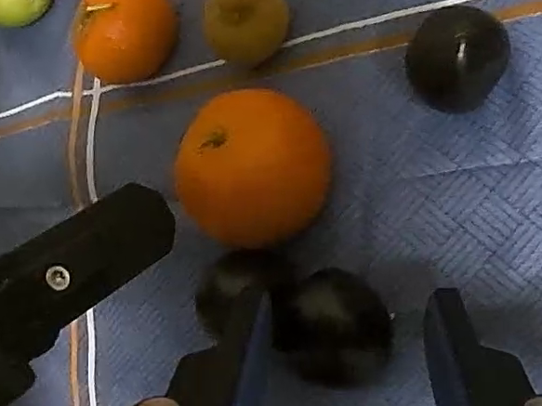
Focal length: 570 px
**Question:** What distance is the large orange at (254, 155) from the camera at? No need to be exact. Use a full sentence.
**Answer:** Along the camera's viewing axis, the large orange at (254, 155) is 5 inches out.

